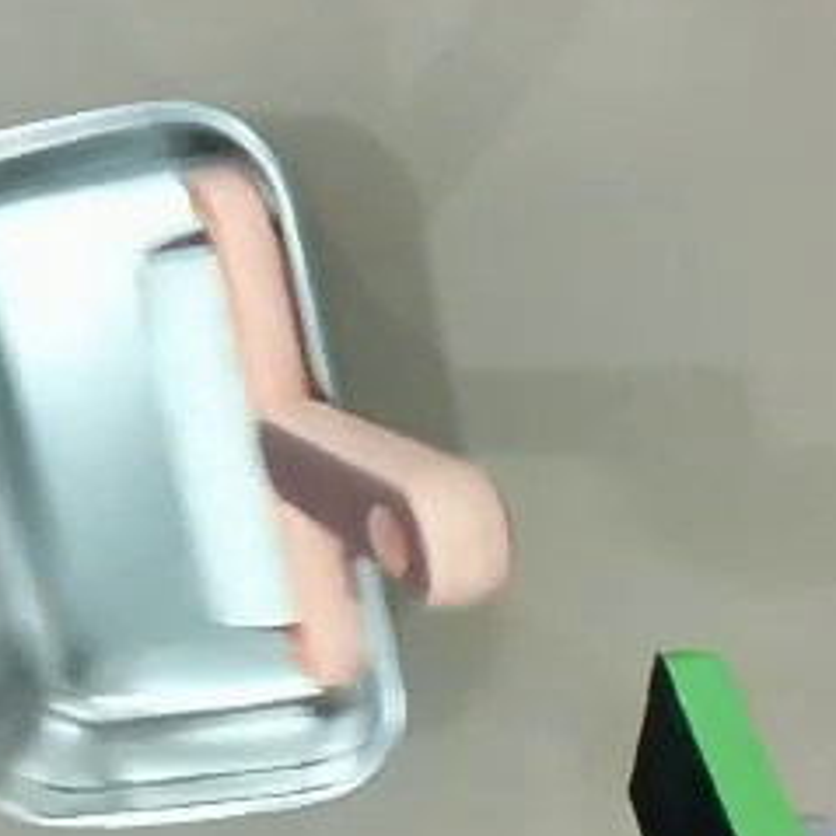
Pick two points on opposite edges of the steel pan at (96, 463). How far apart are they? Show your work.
Real size ≈ 18.9 cm
Edges: (21, 129), (182, 818)
Size in pixels = √((182 − 21)² + (818 − 129)²) = 708 px
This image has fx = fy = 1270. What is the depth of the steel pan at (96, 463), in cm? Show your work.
Distance from the camera = focal length × real size / size in pixels = 1270 × 18.9 / 708 = 33.9 cm
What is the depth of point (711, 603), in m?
0.36
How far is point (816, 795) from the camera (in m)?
0.37
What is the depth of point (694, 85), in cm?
33.8
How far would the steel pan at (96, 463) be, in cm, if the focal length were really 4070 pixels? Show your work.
Distance from the camera = focal length × real size / size in pixels = 4070 × 18.9 / 708 = 108.6 cm
